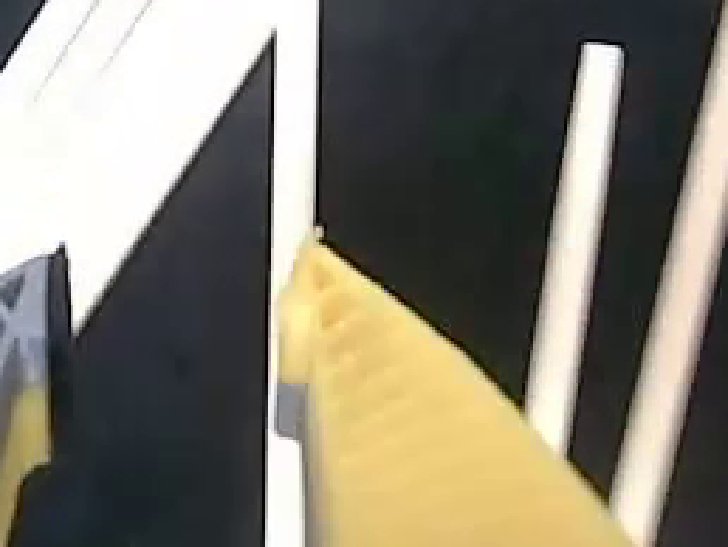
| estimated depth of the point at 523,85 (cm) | 18.0 |
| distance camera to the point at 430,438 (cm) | 10.9 |
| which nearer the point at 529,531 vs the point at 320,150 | point at 529,531 |
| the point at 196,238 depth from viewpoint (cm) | 17.6 |
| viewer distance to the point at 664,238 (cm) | 18.7 |
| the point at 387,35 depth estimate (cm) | 17.6 |
